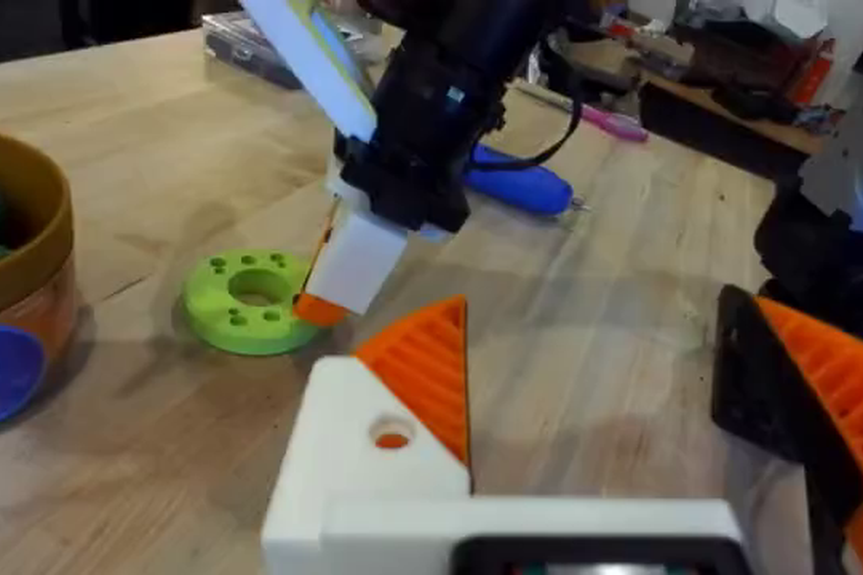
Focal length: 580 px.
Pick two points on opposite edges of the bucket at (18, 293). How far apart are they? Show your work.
Actual size ≈ 13.4 cm
Edge pixels: (18, 142), (18, 411)
Size in the image = 411 − 142 = 269 px
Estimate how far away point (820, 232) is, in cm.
38.7
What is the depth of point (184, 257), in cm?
40.9
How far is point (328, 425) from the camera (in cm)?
11.0
